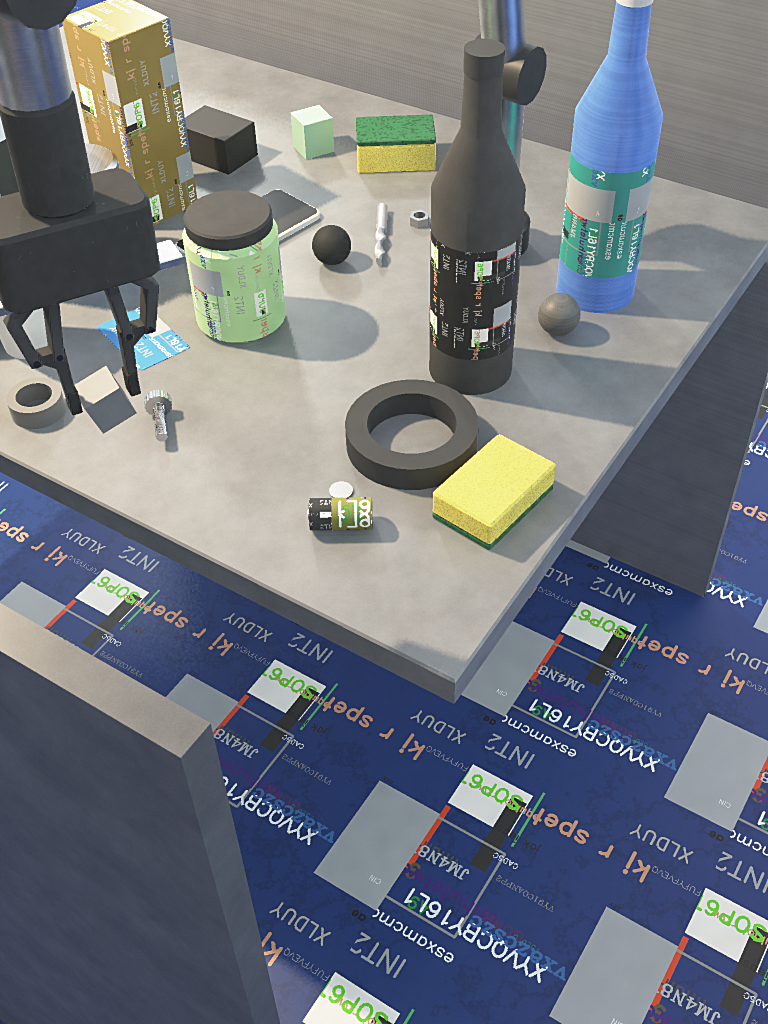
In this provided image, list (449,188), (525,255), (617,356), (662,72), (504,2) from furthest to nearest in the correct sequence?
1. (662,72)
2. (525,255)
3. (617,356)
4. (504,2)
5. (449,188)

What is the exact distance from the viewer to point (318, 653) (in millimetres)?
1727

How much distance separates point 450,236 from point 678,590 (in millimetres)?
1019

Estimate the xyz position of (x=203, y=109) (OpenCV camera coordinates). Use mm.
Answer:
(-207, -461, 1326)

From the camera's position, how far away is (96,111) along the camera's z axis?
3.839ft

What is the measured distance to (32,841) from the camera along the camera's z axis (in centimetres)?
71.7

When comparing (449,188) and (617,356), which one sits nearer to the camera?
(449,188)

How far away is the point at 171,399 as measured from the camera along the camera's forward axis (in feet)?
3.358

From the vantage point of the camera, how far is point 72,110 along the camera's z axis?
64.1cm

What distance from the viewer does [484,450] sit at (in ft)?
3.101

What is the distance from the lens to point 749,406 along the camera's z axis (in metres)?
1.511

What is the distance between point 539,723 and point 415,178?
777 mm

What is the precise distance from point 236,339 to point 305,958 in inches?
30.69

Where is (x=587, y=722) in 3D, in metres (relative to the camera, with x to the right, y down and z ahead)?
(0.288, 0.298, 1.635)

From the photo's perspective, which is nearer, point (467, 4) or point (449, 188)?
point (449, 188)

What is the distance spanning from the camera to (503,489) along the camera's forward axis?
0.914 meters

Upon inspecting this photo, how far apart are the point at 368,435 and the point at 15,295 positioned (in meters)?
0.356
